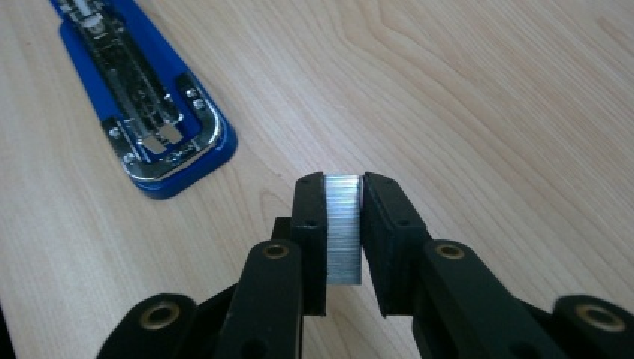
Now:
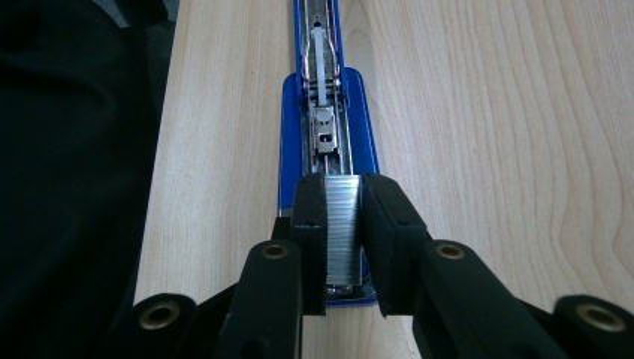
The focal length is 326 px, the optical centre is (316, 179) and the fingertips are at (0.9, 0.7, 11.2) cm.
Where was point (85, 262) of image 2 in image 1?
out of view
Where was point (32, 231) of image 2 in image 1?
out of view
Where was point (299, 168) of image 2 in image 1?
[106, 83]
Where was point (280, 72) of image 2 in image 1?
[56, 30]
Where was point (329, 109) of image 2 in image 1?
[96, 16]
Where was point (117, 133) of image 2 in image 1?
out of view
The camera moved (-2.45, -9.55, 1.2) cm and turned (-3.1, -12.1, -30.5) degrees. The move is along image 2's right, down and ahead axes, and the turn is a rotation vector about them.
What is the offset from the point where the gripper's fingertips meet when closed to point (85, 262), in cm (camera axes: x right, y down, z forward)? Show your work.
Same point in image 1: out of view, so can't triangulate
Depth ≈ 20.9 cm
Right of the camera = (x - centre x) * depth / focal length = (85 - 316) * 20.9 / 326 = -14.8 cm
Down from the camera = (y - centre y) * depth / focal length = (262 - 179) * 20.9 / 326 = 5.3 cm
Offset = (right, down, depth) - fingertips = (-14.8, 5.3, 20.9) - (0.9, 0.7, 11.2) = (-15.7, 4.6, 9.7) cm
Between the fingers? no
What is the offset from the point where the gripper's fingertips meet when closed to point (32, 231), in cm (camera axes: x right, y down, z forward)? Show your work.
Same point in image 1: out of view, so can't triangulate
Depth ≈ 19.3 cm
Right of the camera ≈ -17.0 cm
Down from the camera ≈ 3.1 cm
Offset = (right, down, depth) - fingertips = (-17.0, 3.1, 19.3) - (0.9, 0.7, 11.2) = (-17.9, 2.4, 8.1) cm
Between the fingers? no
